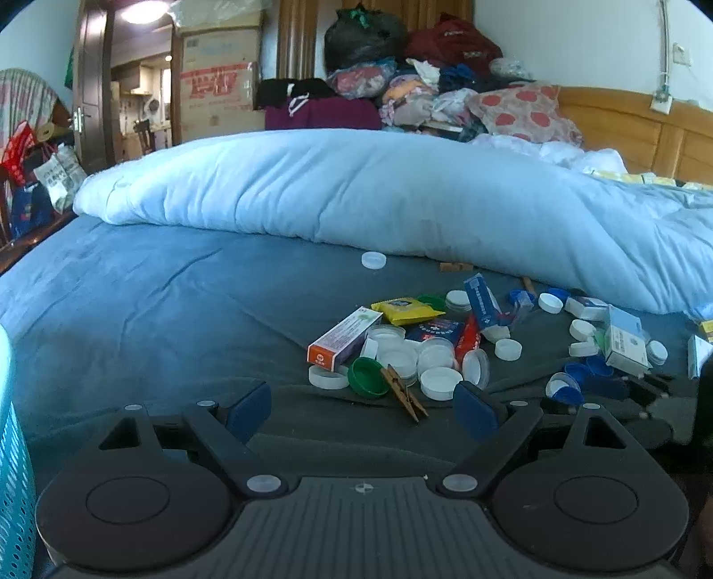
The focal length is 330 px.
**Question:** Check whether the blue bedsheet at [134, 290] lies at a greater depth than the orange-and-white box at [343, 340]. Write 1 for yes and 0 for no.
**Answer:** 1

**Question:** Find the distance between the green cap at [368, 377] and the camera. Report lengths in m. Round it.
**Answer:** 0.30m

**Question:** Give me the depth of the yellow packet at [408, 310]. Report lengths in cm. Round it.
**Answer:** 38cm

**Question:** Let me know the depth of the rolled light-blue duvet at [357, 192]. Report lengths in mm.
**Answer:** 557mm

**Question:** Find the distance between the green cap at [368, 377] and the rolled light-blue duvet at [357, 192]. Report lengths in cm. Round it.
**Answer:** 37cm

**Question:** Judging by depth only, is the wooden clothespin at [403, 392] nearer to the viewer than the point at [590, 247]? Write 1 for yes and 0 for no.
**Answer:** 1

